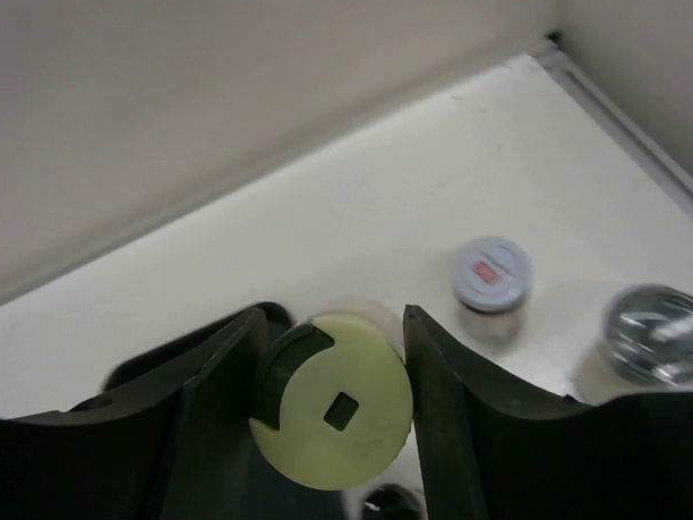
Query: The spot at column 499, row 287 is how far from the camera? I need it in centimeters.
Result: 34.1
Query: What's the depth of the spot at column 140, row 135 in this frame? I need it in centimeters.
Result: 52.4
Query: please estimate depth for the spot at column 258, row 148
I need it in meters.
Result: 0.595
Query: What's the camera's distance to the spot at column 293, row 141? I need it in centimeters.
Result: 60.3
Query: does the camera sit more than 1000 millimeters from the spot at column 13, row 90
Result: Nope
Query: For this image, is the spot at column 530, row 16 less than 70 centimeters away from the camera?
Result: Yep
